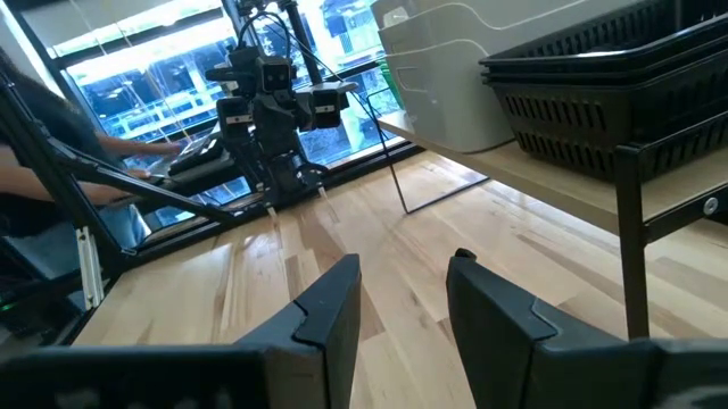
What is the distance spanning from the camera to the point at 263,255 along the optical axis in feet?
1.93

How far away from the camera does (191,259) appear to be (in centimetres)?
66.5

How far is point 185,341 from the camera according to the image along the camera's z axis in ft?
1.45

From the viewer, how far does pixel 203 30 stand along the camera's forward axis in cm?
285.1

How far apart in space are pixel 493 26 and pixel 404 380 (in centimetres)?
27.0

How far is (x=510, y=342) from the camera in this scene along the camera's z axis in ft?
0.22

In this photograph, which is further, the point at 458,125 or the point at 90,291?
the point at 90,291

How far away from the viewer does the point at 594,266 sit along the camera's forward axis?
1.137 feet

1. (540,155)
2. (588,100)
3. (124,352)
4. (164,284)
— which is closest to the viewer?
(124,352)

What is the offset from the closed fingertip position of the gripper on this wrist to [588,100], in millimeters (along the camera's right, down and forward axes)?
(89, -66, 57)

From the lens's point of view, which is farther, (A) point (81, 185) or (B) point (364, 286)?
(A) point (81, 185)

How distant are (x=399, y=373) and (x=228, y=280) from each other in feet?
1.11

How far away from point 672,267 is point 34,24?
3653mm

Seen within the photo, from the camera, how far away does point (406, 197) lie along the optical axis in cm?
62.0

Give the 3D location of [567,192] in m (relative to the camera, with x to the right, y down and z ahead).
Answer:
(0.103, -0.007, 0.192)

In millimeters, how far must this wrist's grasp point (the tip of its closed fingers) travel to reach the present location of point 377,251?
386

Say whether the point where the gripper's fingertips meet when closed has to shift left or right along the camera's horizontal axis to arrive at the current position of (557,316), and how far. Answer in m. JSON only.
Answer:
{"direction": "right", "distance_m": 0.024}

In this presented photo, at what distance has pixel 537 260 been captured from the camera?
1.245ft

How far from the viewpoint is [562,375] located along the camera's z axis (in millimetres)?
53

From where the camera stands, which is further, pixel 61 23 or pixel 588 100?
pixel 61 23

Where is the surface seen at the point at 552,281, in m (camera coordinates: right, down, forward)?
(0.172, 0.071, 0.347)

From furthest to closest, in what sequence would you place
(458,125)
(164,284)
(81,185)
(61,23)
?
(61,23) → (81,185) → (164,284) → (458,125)

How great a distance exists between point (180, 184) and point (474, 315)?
3.822 feet

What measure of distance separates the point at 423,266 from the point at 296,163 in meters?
0.42

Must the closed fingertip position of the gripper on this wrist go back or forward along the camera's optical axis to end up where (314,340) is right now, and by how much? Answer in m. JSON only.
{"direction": "back", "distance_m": 0.050}

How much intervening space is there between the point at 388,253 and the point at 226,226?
0.42 metres

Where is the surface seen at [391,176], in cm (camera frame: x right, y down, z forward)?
(4.4, -5.8, 73.1)
